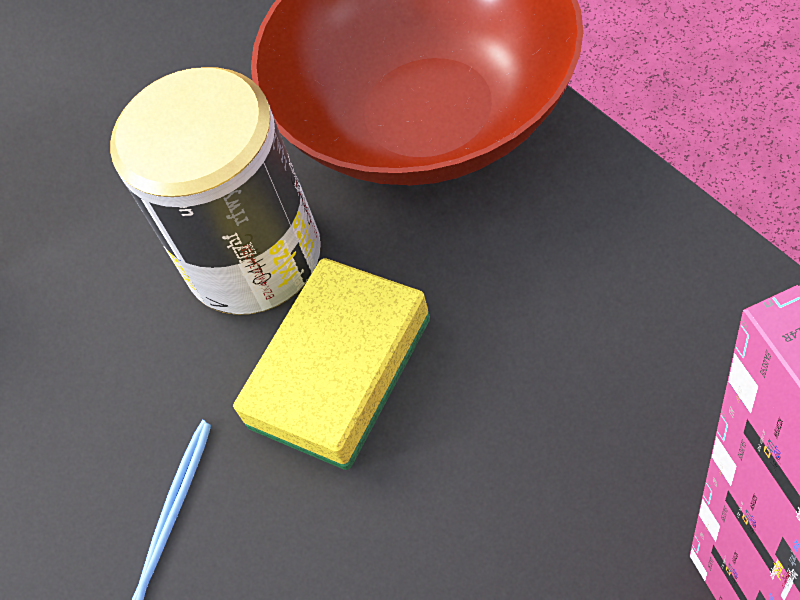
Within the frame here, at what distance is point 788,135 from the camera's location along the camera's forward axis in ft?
5.294

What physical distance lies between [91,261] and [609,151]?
0.939ft

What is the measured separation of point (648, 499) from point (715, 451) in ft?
0.391

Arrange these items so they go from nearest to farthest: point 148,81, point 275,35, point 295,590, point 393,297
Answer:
point 295,590
point 393,297
point 275,35
point 148,81

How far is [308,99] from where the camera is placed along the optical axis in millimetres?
595

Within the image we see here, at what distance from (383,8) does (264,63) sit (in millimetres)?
89

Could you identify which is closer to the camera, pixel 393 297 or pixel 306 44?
pixel 393 297

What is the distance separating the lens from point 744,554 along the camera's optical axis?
37.5 centimetres

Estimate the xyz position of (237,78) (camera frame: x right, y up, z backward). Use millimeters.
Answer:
(-74, 100, -487)

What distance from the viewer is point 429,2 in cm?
61.9

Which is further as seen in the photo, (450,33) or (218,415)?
(450,33)

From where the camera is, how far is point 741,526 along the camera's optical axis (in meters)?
0.364

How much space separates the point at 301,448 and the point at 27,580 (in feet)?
0.458

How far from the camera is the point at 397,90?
2.003 feet

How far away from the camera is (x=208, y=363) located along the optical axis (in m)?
0.541

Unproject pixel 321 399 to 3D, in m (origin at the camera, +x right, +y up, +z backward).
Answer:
(-0.036, -0.046, -0.492)

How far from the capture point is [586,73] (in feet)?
5.707

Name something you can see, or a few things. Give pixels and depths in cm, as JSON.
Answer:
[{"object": "can", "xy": [218, 188], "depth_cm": 46.3}, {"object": "sponge", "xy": [334, 362], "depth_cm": 50.1}]
